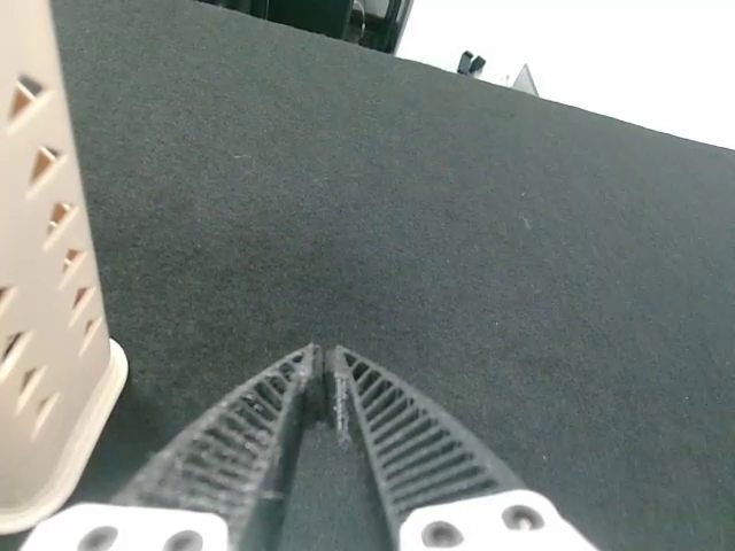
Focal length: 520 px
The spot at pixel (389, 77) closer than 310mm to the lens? no
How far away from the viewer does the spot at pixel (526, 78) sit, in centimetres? approximately 140.3cm
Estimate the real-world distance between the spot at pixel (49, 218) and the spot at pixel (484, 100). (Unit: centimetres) approximately 36.9cm
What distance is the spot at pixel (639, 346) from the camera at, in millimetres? approximately 288mm
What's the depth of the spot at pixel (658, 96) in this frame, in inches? approximately 43.0in
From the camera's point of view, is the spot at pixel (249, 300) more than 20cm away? yes
